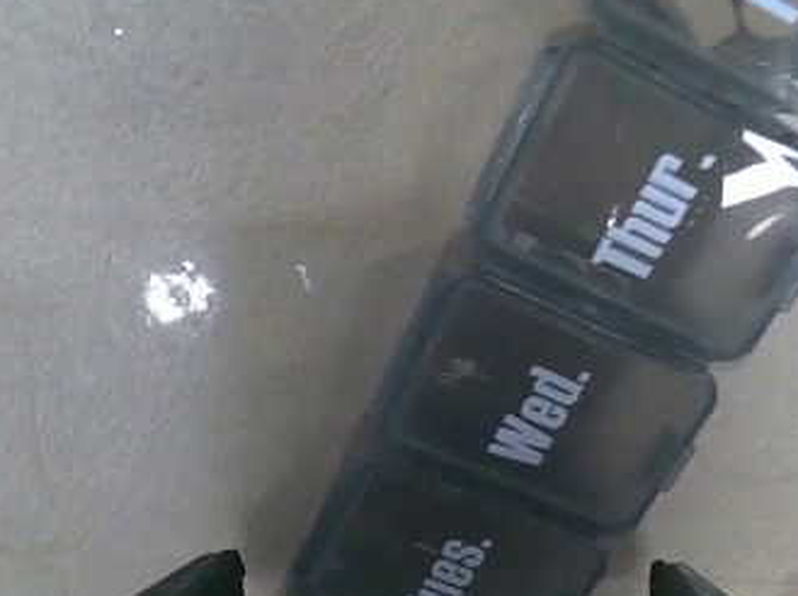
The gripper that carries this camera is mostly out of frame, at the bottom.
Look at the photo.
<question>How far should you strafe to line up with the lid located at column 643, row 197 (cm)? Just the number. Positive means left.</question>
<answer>-2.5</answer>
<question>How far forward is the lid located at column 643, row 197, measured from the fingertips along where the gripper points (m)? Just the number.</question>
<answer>0.010</answer>
